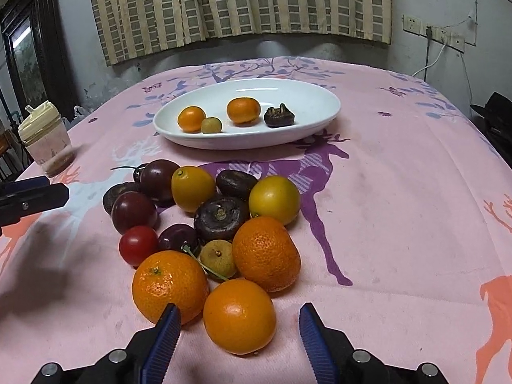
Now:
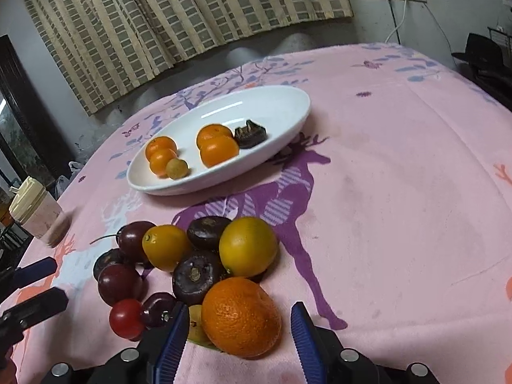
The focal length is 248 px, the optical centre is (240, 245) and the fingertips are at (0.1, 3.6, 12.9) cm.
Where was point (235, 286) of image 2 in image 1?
[272, 222]
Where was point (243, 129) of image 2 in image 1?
[276, 110]
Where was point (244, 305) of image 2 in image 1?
[282, 236]
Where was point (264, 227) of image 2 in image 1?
[294, 188]
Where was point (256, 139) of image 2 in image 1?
[284, 122]
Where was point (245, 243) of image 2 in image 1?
[278, 195]
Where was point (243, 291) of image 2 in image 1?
[280, 226]
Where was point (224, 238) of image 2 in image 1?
[257, 188]
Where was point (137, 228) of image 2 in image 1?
[162, 166]
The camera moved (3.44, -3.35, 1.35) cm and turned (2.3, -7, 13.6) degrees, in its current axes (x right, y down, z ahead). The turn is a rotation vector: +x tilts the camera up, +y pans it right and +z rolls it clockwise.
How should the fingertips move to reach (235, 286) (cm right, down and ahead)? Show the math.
Same point in image 1: (272, 222)
Lens distortion: small
With the camera's turn undone = (272, 222) rotated by (-2.3, 7, -13.6) degrees = (298, 221)
Disparity in y = 221 - 286 = -65 px
Pixels from centre = 221 - 245 = -24 px
Depth = (focal length * move down - pixels from centre * move ahead) / disparity = (248 * (-3.35) - (-24) * 1.35) / (-65) = (-830.8 - (-32.4)) / (-65) = -798.4 / (-65) = 12.3 cm
Right of the camera = (x - centre x) * depth / focal length = (235 - 240) * 12.3 / 248 = -0.2 cm
Down from the camera = (y - centre y) * depth / focal length = (286 - 245) * 12.3 / 248 = 2.0 cm
Offset = (right, down, depth) - fingertips = (-0.2, 2.0, 12.3) - (0.1, 3.6, 12.9) = (-0.3, -1.6, -0.6) cm
Would the fingertips close on that exact spot? maybe
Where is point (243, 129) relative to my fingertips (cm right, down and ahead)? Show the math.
Same point in image 1: (276, 110)
Lens distortion: noticeable, but triangulation still works here
With the camera's turn undone = (276, 110) rotated by (-2.3, 7, -13.6) degrees = (274, 112)
Disparity in x = 274 - 243 = 31 px
Pixels from centre = 274 - 240 = 34 px
Depth = (focal length * move right - pixels from centre * move ahead) / disparity = (248 * 3.44 - 34 * 1.35) / 31 = (853.12 - 45.9) / 31 = 807.22 / 31 = 26.0 cm
Right of the camera ~ 0.3 cm
Down from the camera ~ -13.2 cm
Offset = (right, down, depth) - fingertips = (0.3, -13.2, 26.0) - (0.1, 3.6, 12.9) = (0.2, -16.8, 13.1) cm
Would the fingertips close on that exact spot? no
